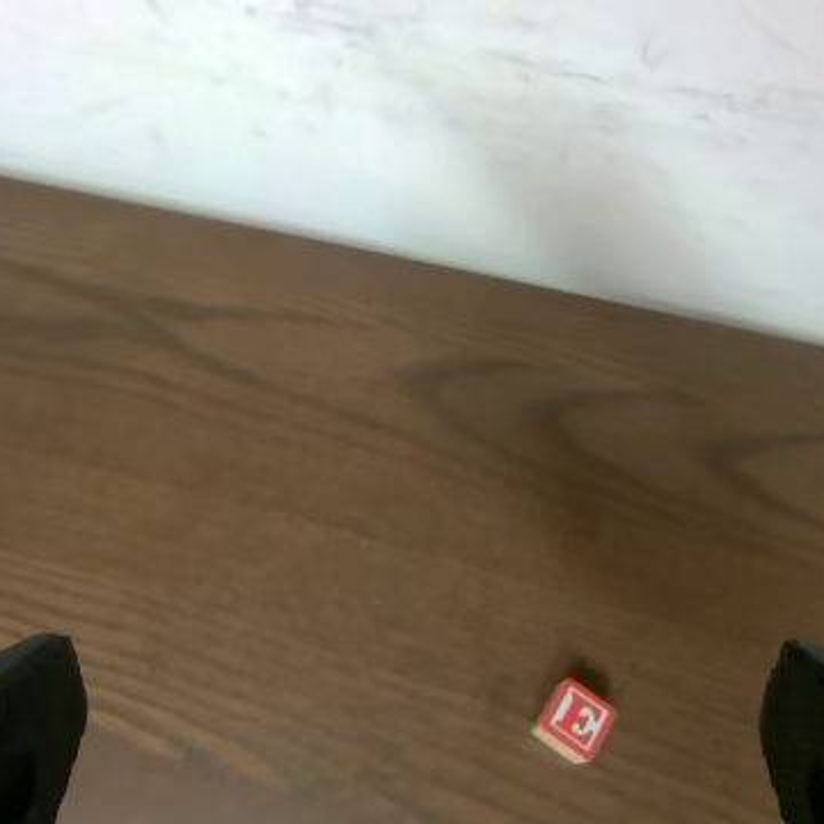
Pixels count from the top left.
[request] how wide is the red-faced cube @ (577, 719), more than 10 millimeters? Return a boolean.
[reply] true
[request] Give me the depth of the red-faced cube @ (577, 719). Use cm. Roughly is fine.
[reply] 38 centimeters
